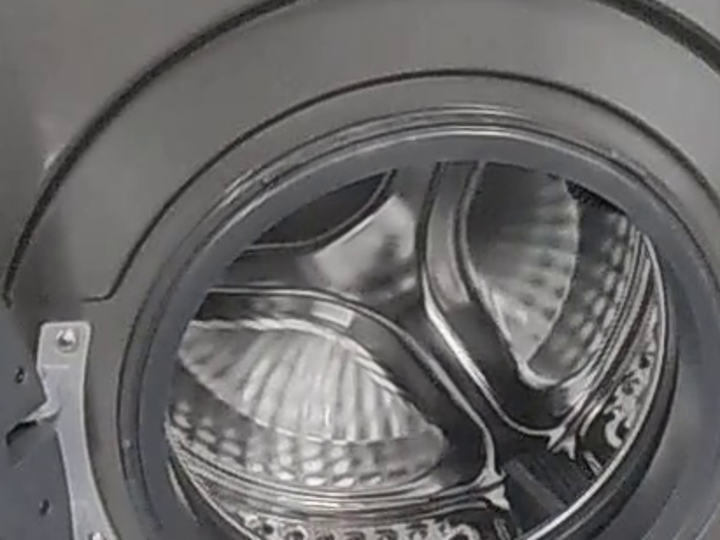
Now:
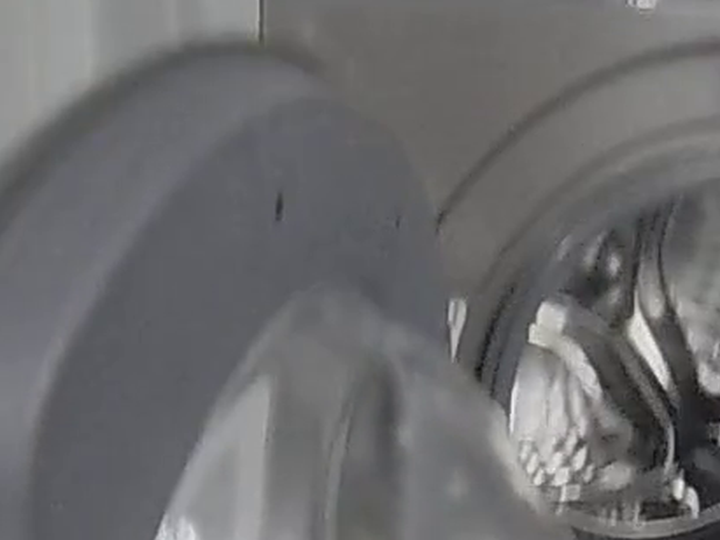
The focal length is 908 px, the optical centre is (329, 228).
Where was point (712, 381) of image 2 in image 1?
[535, 375]
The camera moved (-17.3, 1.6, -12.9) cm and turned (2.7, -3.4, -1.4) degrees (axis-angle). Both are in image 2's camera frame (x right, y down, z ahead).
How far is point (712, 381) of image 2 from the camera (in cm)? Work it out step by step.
Match in image 1: (535, 375)
Lens distortion: too large to triangulate
Depth by eye ≈ 90.4 cm
